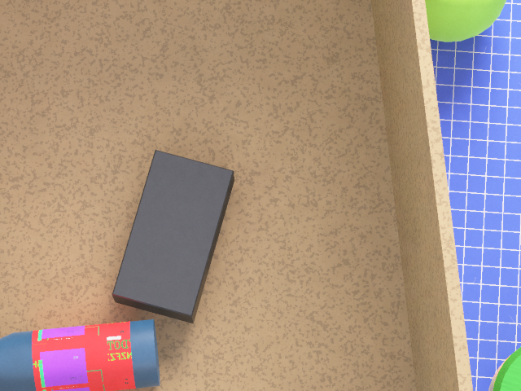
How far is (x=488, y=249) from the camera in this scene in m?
1.179

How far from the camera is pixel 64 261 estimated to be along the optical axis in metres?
1.173

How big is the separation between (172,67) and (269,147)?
87 mm

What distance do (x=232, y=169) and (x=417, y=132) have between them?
202 millimetres

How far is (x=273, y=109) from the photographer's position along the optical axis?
3.926 ft

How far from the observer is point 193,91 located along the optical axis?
1.199 m

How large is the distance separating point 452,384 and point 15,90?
0.397 m

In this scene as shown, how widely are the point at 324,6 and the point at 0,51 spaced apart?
0.731 feet

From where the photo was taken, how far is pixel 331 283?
3.839ft

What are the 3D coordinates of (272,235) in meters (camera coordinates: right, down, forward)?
(0.008, 0.027, 1.177)

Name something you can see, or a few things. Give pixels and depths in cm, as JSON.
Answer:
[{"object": "box", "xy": [173, 236], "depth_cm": 114.6}]

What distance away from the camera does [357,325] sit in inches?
45.83

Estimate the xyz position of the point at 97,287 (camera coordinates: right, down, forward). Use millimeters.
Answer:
(-108, 61, 1169)

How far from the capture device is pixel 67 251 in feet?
3.852

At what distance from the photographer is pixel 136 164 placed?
1.188 meters
